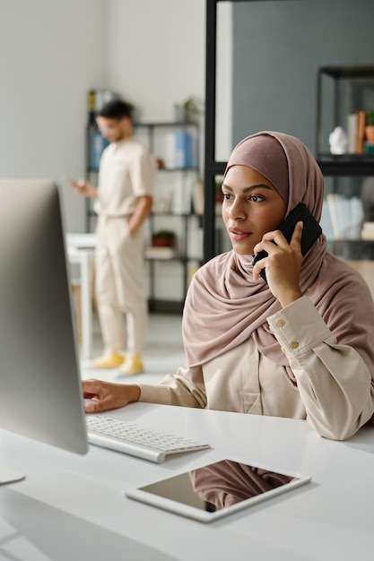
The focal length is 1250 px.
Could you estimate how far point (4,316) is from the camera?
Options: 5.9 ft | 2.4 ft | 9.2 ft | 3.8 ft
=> 5.9 ft
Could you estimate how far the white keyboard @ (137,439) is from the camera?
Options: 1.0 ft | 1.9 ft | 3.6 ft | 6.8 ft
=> 6.8 ft
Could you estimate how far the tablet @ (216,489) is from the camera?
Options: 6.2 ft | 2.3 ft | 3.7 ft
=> 6.2 ft
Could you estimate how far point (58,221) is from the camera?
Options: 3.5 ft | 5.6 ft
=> 5.6 ft
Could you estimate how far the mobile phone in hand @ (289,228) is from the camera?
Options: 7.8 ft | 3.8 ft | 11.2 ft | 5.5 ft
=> 7.8 ft
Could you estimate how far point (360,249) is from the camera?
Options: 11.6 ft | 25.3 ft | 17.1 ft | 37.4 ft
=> 11.6 ft
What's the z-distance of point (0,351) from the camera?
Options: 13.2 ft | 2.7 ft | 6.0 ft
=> 6.0 ft
